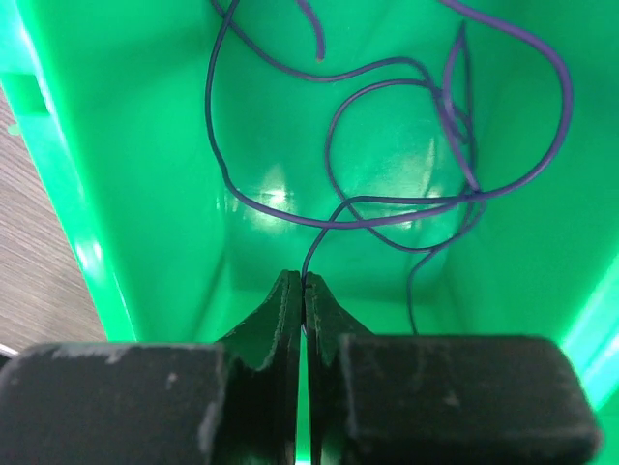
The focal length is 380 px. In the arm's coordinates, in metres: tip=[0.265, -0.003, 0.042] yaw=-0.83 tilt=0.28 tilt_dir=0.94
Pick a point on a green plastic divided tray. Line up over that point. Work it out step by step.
Green plastic divided tray: pixel (126, 145)
Going straight down, the gripper lands at: (305, 242)
Error right in the picture ≈ -0.036 m
Error up in the picture ≈ 0.068 m
Picture right, in the arm's axes = (cos(yaw), sin(yaw)) = (cos(-0.83), sin(-0.83)) = (0.675, -0.738)
Picture up, in the arm's axes = (-sin(yaw), cos(yaw)) = (0.738, 0.675)
Move = error right * picture right + error up * picture up = -0.036 * (0.675, -0.738) + 0.068 * (0.738, 0.675) = (0.026, 0.072) m
Goal = tip + move = (0.265, -0.003) + (0.026, 0.072) = (0.291, 0.069) m
Distance to move = sqrt(0.026^2 + 0.072^2) = 0.077 m
Lined up to begin with (within 0.02 m)? 0.077 >= 0.02, so no
